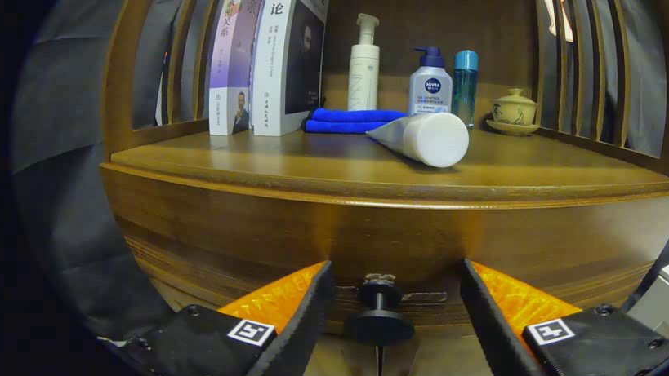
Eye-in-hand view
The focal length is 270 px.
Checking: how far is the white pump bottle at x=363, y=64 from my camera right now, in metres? 0.350 metres
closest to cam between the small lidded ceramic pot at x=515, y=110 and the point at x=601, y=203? the point at x=601, y=203
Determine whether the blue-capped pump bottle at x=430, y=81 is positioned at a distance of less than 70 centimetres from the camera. yes
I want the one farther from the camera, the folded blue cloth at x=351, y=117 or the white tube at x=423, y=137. the folded blue cloth
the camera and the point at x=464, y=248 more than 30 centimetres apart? no
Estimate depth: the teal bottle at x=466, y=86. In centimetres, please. 33.2 centimetres
